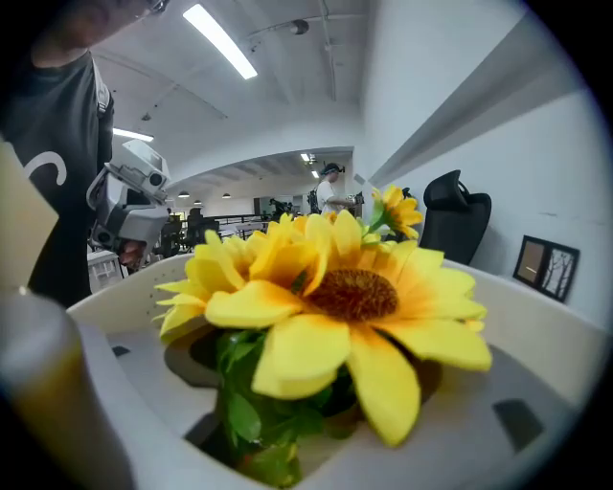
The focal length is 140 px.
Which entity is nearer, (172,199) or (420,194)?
(420,194)

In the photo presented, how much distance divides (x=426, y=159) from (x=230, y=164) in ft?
10.434

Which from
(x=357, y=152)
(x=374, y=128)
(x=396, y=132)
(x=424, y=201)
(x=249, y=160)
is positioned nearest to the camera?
(x=424, y=201)

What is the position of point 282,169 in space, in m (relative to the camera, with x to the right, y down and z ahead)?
(-0.590, -2.237, 4.070)

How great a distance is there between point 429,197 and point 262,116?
10.198 feet

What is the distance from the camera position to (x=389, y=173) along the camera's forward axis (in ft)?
4.850

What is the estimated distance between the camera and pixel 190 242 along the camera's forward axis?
272.3 cm

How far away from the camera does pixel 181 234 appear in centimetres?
262.2

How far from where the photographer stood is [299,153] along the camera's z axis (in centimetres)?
241.1

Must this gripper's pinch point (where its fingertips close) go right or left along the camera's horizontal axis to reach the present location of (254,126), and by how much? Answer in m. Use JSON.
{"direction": "left", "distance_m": 0.919}

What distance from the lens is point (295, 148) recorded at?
228.0 cm

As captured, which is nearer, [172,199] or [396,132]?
[396,132]

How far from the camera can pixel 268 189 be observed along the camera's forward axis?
170.32 inches

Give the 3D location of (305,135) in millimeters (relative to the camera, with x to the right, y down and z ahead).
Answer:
(60, -1899, 2185)

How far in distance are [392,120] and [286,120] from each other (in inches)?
80.47

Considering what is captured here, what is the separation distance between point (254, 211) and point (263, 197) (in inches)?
21.78

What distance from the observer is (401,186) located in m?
1.221

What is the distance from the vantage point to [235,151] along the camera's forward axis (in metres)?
2.509

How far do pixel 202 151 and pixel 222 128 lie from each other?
72.8cm

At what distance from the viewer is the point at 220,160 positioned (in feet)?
8.589

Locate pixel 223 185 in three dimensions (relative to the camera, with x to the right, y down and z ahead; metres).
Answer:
(-2.585, -1.952, 4.279)

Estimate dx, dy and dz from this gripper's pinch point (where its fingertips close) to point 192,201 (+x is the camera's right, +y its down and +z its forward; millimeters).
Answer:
(-3936, -1599, 4328)

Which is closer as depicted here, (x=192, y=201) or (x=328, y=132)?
(x=328, y=132)

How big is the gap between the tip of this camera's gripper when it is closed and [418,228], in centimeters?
130.4

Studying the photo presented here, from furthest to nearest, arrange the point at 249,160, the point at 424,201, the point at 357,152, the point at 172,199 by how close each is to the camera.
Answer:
1. the point at 172,199
2. the point at 249,160
3. the point at 357,152
4. the point at 424,201

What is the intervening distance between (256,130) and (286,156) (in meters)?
0.818
